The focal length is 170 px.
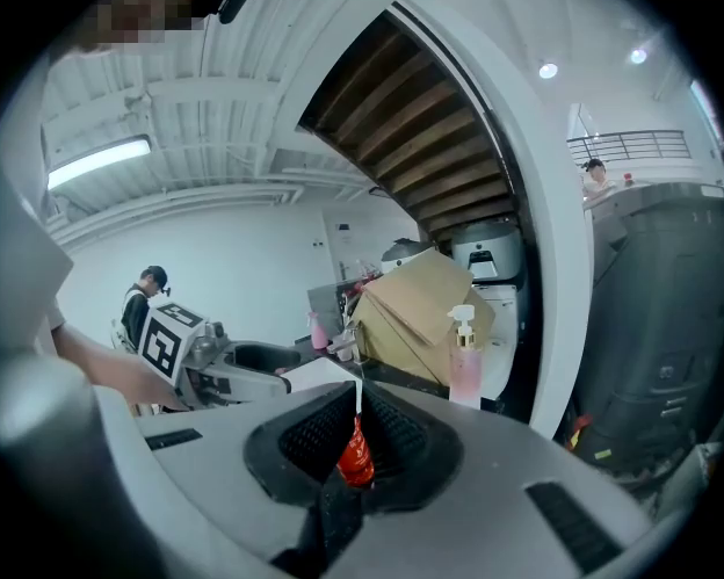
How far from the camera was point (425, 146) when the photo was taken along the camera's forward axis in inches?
51.21

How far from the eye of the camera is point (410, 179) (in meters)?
1.745

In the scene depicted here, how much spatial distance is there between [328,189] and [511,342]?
3350 mm

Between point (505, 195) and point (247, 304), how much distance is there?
3.498 m

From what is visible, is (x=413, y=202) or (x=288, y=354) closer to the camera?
(x=288, y=354)

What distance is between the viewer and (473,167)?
1.379 m

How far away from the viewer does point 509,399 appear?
2.553 ft

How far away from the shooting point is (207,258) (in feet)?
6.194

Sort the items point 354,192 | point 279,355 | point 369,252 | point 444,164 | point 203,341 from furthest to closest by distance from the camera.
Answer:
point 369,252
point 354,192
point 444,164
point 279,355
point 203,341

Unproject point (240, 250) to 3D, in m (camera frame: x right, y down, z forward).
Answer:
(-1.712, -0.559, 2.152)

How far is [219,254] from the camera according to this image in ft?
6.517

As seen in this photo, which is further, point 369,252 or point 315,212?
point 369,252

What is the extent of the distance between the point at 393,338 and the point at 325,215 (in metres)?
2.886

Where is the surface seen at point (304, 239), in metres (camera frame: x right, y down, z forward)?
(-0.932, -0.810, 2.701)

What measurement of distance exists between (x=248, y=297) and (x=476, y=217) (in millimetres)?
3209

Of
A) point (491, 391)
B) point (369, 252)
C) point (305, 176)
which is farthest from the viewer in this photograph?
point (369, 252)

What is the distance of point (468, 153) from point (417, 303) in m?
1.692

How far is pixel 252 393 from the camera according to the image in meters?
0.147

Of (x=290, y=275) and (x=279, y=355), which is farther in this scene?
(x=290, y=275)

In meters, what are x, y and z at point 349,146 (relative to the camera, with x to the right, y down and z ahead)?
(-0.130, -1.517, 1.553)

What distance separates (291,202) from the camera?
97.80 inches

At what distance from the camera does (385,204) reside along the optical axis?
3.674m

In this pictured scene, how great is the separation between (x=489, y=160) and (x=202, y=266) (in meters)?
3.547
